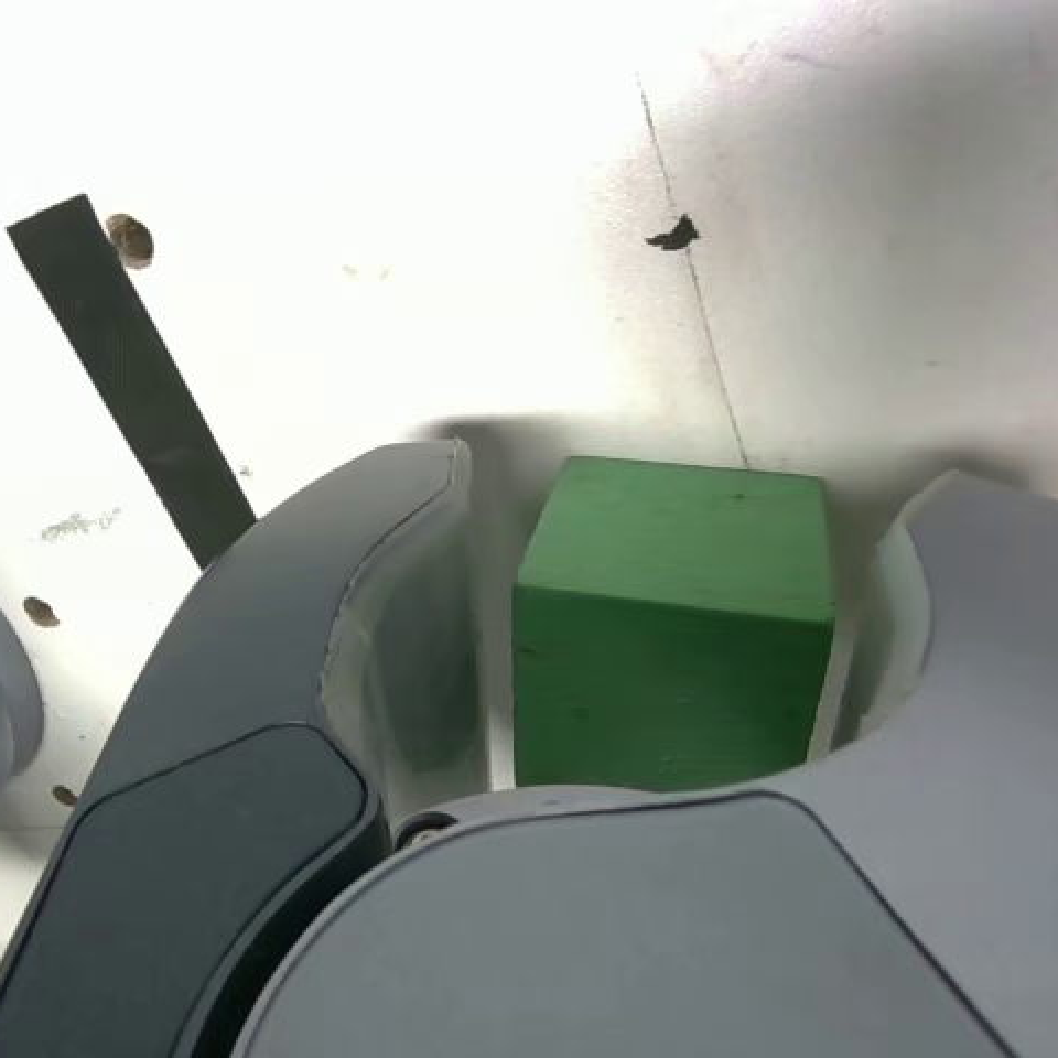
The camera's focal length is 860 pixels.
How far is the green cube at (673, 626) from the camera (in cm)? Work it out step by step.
Physical size ~ 3.9 cm
Edge pixels: (515, 619), (832, 634)
Apparent size = sqrt((832 - 515)**2 + (634 - 619)**2) = 317 px
Distance = focal length * physical size / apparent size = 860 * 3.9 / 317 = 10.6 cm
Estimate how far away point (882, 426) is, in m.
0.128
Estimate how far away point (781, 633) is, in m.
0.105
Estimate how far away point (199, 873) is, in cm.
6.4
